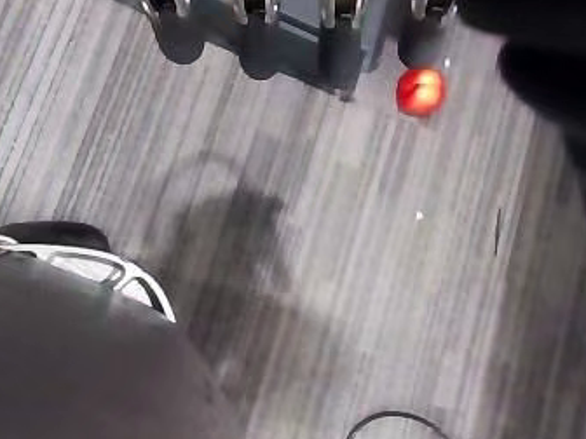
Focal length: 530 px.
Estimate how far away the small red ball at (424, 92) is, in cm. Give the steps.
True size ≈ 6.0 cm
Endpoints: (396, 92), (445, 92)
Apparent size = 445 - 396 = 49 px
Distance from the camera = focal length × true size / apparent size = 530 × 6.0 / 49 = 64.9 cm
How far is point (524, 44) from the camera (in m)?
0.073
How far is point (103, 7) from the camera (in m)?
0.595
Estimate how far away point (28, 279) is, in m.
0.169
